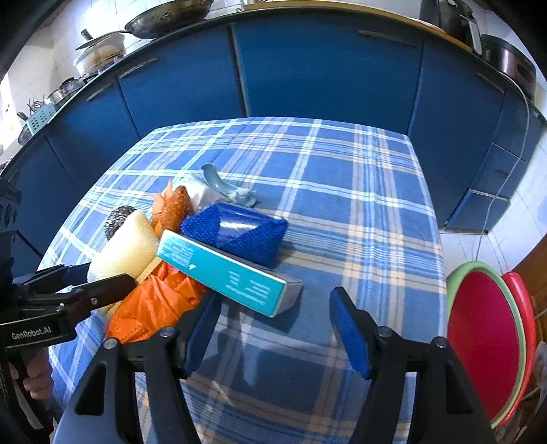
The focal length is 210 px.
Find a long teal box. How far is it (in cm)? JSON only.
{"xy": [268, 292], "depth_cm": 9.8}
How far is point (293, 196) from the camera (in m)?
0.203
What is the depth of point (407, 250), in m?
0.152
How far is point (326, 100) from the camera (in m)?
0.436
